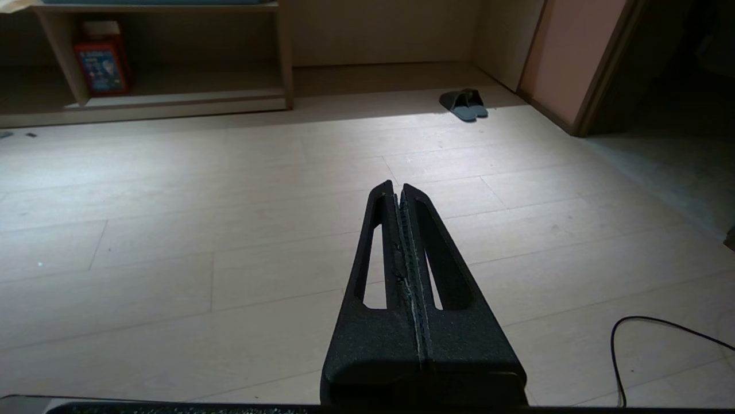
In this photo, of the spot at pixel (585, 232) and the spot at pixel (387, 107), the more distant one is the spot at pixel (387, 107).
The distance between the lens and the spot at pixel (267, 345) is 0.80m.
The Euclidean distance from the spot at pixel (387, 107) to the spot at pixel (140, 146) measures 1.04m.
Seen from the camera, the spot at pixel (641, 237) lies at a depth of 1.11m.
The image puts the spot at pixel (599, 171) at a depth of 1.39m.
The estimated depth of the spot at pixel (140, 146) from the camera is 1.36m.
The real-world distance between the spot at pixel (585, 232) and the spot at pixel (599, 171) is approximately 0.41m.
